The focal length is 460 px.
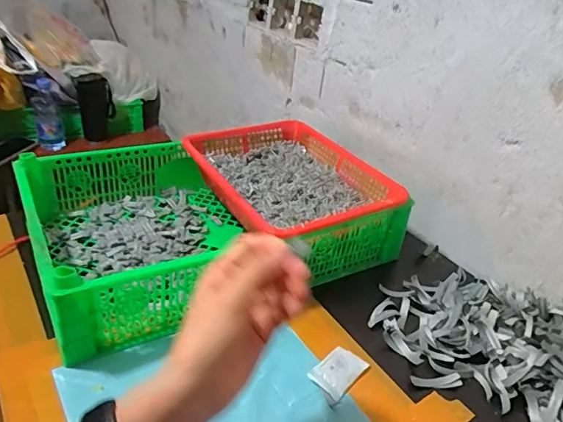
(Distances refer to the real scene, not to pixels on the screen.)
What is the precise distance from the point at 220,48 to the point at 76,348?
86.7 cm

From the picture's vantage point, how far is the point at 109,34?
1770mm

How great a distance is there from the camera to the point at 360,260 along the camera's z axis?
0.654 metres

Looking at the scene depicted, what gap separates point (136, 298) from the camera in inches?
18.55

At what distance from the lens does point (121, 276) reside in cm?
43.3

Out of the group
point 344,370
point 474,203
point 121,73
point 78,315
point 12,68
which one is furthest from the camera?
point 121,73

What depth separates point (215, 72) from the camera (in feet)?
3.962

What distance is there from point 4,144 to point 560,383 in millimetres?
1387

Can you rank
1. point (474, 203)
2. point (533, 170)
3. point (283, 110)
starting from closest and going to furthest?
point (533, 170) → point (474, 203) → point (283, 110)

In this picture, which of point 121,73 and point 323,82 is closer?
point 323,82

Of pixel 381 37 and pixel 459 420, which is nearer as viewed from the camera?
pixel 459 420

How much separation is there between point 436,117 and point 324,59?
0.267 meters

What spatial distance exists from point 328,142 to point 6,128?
98.9 cm

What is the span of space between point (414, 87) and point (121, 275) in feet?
1.668

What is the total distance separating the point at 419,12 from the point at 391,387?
51.1cm

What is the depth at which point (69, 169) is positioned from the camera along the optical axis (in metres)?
0.631

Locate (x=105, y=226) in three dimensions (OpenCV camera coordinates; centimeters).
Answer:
(-23.9, 2.1, 62.3)

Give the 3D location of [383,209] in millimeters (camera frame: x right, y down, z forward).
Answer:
(132, -2, 596)

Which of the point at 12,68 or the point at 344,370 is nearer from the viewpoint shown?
the point at 344,370

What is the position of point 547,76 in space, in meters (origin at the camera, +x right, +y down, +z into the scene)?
(0.316, -0.159, 0.547)

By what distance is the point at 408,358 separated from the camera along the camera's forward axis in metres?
0.518

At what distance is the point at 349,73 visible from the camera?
2.651ft

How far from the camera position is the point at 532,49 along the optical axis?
1.815 ft
